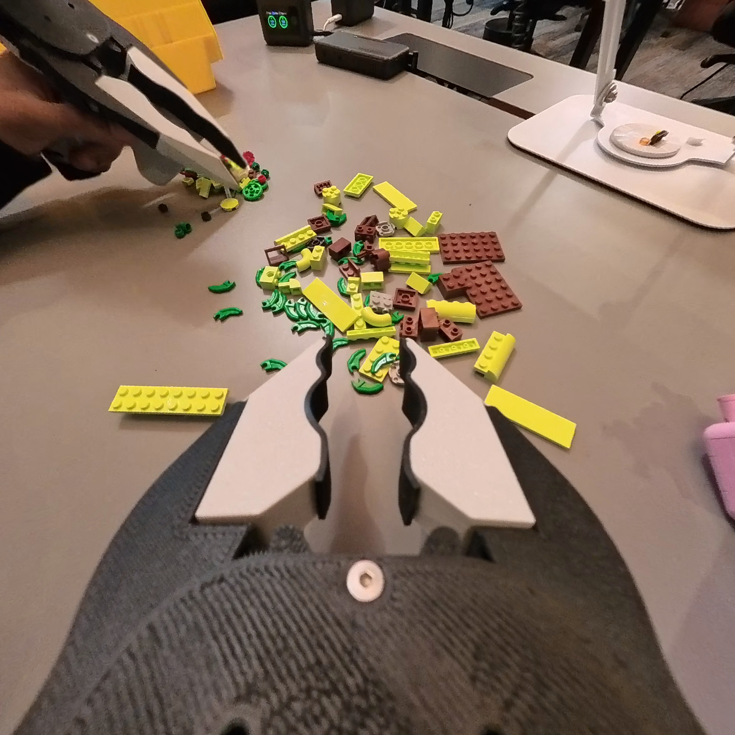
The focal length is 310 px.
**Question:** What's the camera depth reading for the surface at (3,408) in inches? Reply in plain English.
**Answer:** It's 7.3 in away.

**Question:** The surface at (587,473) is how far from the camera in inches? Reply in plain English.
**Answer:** Somewhere near 6.3 in.

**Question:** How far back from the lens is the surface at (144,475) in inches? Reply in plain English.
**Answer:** 6.5 in, roughly.

